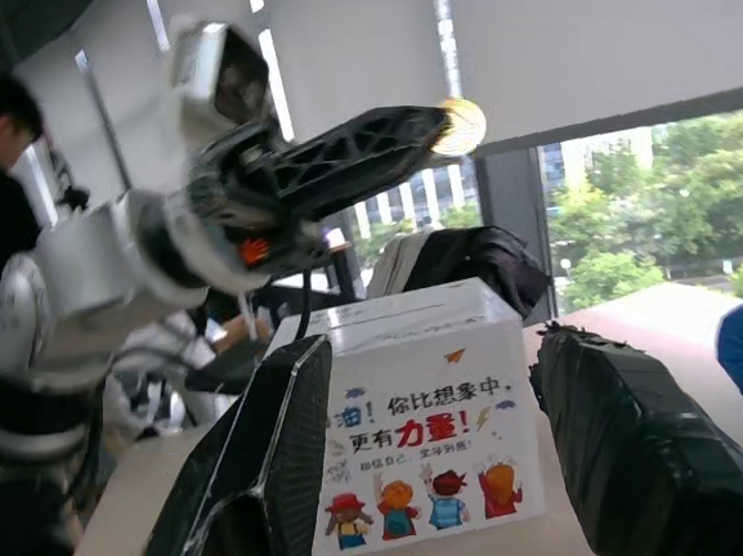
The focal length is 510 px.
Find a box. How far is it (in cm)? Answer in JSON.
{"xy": [433, 438], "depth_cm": 32.4}
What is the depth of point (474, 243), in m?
0.890
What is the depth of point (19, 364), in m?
0.269
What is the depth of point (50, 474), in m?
0.339
